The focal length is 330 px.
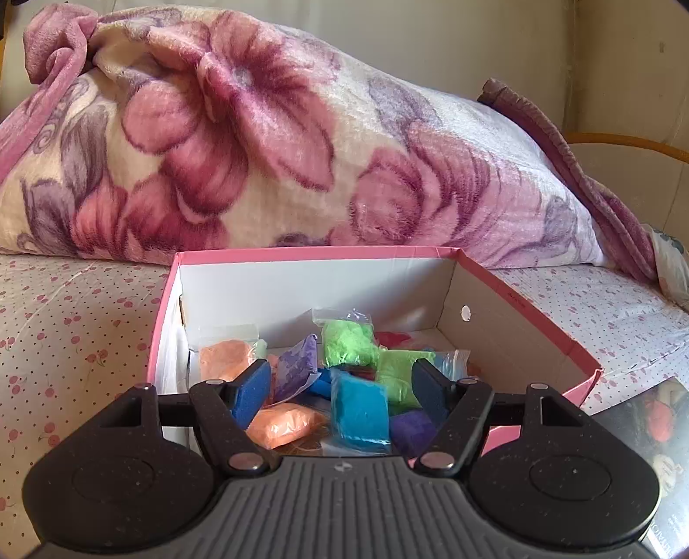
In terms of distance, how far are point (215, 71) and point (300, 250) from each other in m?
0.303

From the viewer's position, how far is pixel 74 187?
347 millimetres

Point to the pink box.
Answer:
(533, 319)

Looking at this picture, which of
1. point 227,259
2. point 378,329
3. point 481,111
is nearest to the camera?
point 227,259

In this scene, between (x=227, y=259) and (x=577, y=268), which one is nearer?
(x=227, y=259)

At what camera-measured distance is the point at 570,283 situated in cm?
54.7

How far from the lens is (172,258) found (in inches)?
16.22

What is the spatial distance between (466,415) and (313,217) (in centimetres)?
36.2

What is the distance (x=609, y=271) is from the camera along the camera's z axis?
2.113 feet

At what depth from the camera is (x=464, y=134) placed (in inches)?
18.50

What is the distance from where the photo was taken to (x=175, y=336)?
0.215 m

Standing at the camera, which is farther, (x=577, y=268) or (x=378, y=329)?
(x=577, y=268)

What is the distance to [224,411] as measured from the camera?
80 mm

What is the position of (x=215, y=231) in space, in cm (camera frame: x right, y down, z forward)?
(-16.9, -6.4, 40.4)

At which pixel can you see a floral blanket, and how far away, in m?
(275, 136), 0.378 m

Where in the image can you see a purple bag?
[413, 430]

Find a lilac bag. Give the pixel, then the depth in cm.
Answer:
(297, 367), 23.1 cm

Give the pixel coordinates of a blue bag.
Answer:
(360, 411)

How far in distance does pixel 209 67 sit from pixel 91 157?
0.720 feet

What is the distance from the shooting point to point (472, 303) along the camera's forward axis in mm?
313

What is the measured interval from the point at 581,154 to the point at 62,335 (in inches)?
67.00

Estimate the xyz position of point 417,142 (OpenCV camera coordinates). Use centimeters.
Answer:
(10.4, -19.5, 42.8)
